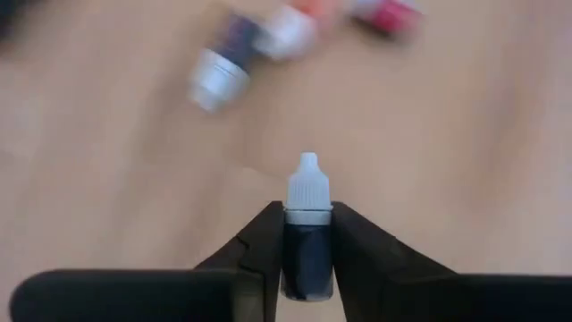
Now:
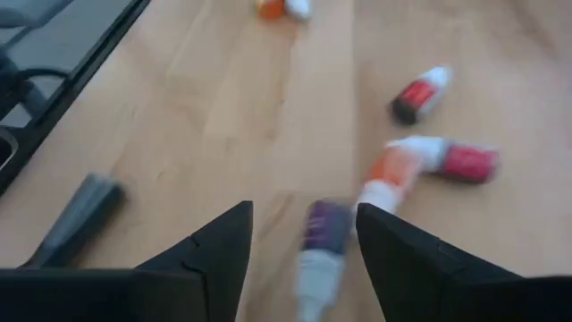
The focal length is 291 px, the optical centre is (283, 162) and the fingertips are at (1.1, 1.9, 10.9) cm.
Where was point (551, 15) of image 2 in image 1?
out of view
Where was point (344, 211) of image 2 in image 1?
[256, 29]
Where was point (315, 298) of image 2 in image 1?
[213, 92]
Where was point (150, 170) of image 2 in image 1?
out of view
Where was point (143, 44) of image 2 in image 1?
out of view
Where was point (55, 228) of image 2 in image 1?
out of view
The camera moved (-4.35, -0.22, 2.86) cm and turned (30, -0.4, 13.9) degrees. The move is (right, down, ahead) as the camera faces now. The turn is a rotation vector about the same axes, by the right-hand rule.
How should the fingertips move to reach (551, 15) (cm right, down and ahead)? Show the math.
In image 1: out of view, so can't triangulate
Estimated depth ~ 22.7 cm
Right of the camera ~ 21.1 cm
Down from the camera ~ -11.6 cm
From the fingertips = (right, down, depth) - fingertips = (21.1, -11.6, 22.7) - (1.1, 1.9, 10.9) = (20.0, -13.5, 11.8) cm
Is that point where the fingertips would close? no
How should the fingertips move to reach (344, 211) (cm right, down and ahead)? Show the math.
In image 1: (256, 29)
Lens distortion: small
With the camera's turn undone = (256, 29) rotated by (-30, 0.4, -13.9) degrees = (249, 197)
Shift in x = 249 - 344 = -95 px
Pixels from centre = 249 - 283 = -34 px
Depth = (focal length * move right - pixels from centre * move ahead) / shift = (291 * (-4.35) - (-34) * 2.86) / (-95) = (-1265.85 - (-97.24)) / (-95) = -1168.61 / (-95) = 12.3 cm
Right of the camera = (x - centre x) * depth / focal length = (344 - 283) * 12.3 / 291 = 2.6 cm
Down from the camera = (y - centre y) * depth / focal length = (211 - 162) * 12.3 / 291 = 2.1 cm
From the fingertips = (right, down, depth) - fingertips = (2.6, 2.1, 12.3) - (1.1, 1.9, 10.9) = (1.5, 0.2, 1.4) cm
Is that point where the fingertips would close? maybe
